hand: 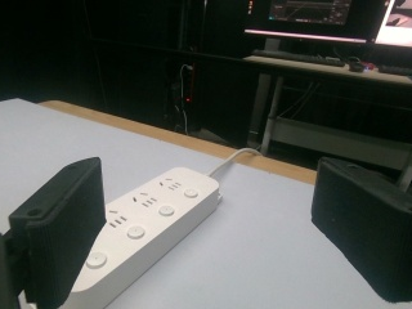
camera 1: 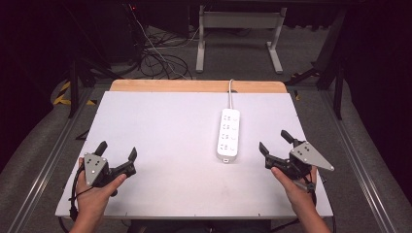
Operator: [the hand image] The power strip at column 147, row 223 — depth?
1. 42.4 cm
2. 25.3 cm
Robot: 2
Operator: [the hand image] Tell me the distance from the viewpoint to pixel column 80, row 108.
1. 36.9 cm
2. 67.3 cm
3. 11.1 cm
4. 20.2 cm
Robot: 2
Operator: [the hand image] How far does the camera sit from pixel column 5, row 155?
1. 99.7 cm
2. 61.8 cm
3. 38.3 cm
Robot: 3
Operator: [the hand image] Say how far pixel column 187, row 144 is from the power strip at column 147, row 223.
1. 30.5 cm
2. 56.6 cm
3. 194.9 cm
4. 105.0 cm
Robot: 1
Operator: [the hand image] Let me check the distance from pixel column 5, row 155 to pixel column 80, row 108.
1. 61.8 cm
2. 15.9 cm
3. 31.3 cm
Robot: 3
